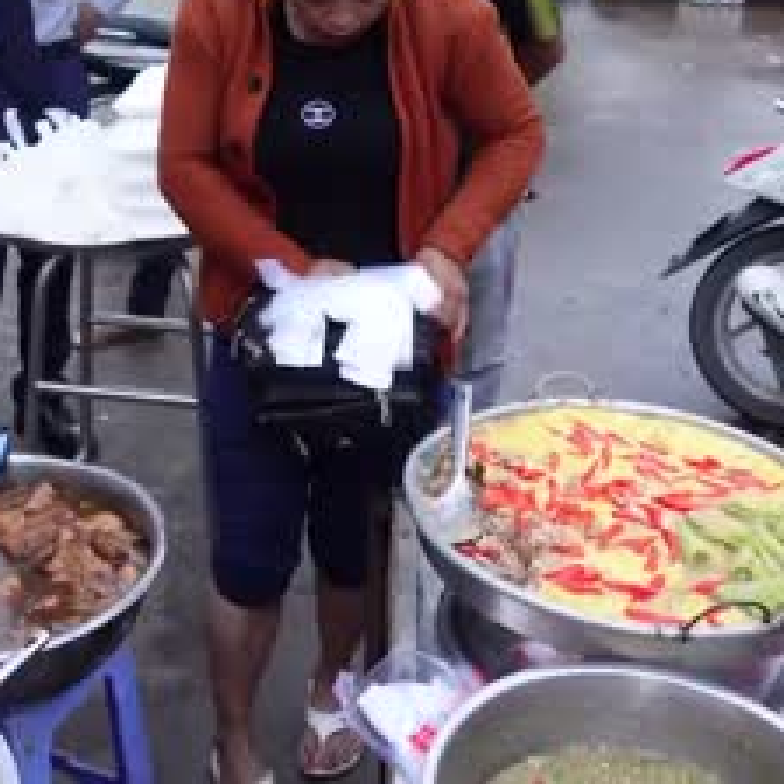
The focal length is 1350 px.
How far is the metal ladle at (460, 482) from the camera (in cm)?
200.6
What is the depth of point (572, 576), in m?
1.91
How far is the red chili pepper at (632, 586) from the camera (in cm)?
188.8
